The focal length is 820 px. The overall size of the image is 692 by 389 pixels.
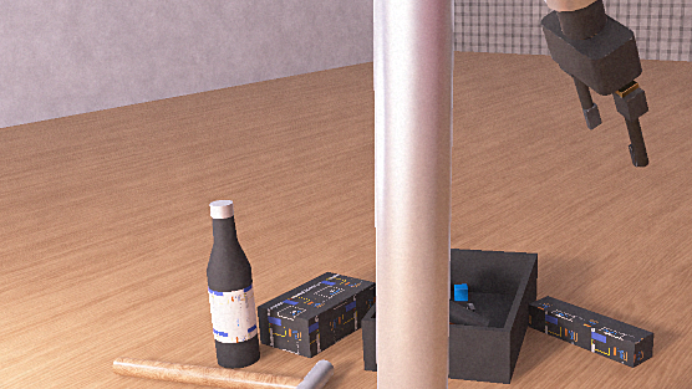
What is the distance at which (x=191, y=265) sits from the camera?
1565 millimetres

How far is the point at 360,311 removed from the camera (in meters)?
1.237

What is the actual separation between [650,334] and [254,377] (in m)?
0.532

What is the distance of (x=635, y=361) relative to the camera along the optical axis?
3.476 feet

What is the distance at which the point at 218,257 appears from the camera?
1.112 metres

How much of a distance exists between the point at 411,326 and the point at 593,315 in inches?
24.80

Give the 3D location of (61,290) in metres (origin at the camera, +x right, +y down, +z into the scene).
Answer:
(-0.496, 0.169, 1.483)

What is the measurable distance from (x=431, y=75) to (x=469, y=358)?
1.925 feet

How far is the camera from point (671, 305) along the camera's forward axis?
4.086ft

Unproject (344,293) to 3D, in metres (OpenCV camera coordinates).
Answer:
(-0.003, 0.149, 1.224)

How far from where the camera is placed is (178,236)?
1.739m

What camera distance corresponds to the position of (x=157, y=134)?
283.4 cm

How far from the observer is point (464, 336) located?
104.8cm
